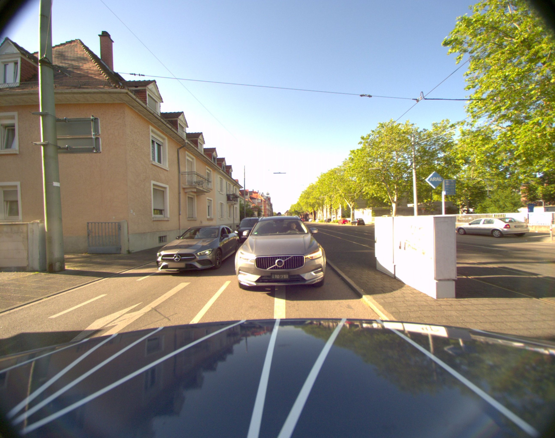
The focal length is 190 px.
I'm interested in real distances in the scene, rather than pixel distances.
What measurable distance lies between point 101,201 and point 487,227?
959 inches

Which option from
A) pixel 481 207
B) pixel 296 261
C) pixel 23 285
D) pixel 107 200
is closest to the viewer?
pixel 296 261

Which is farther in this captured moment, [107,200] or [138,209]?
[138,209]

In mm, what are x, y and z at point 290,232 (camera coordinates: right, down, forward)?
(359, 349, 5961)

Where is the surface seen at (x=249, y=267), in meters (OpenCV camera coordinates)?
(-0.54, 0.87, 3.66)

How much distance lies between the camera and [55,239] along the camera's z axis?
5883 millimetres

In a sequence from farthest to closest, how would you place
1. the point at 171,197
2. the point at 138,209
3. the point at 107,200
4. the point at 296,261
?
the point at 171,197, the point at 138,209, the point at 107,200, the point at 296,261

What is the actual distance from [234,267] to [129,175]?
8.93 metres

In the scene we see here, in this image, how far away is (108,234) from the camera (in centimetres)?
929

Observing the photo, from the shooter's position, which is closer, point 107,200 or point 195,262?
point 195,262

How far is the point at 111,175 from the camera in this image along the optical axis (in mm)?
9196

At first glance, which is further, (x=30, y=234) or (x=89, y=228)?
(x=89, y=228)

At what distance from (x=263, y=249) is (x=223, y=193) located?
883 inches

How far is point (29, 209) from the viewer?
364 inches

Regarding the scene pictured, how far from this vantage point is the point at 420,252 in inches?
138

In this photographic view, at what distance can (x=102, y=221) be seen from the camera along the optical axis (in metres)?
9.24

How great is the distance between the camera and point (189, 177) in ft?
53.1

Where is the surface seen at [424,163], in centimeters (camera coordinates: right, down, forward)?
(1965, -784, 2631)

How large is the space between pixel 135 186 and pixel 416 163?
32.1m

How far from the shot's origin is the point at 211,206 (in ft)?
68.6

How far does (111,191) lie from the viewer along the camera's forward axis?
9.21 meters

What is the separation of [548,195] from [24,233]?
7214 cm

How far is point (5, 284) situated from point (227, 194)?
22.4 metres
